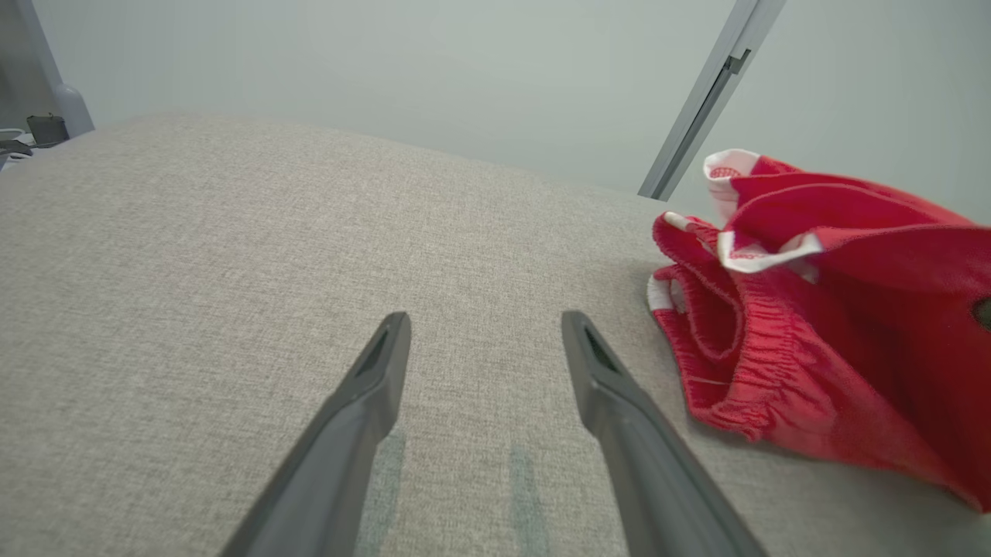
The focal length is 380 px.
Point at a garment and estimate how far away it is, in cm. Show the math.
Position in the image: (817, 300)
Edges: (796, 451), (878, 184)
Size in pixels = √((878 - 796)² + (451 - 184)²) = 279 px
Physical size ≈ 10.9 cm
Distance = focal length × physical size / size in pixels = 380 × 10.9 / 279 = 14.8 cm
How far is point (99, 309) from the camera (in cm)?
15.4
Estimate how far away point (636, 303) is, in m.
0.23
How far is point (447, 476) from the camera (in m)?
0.14
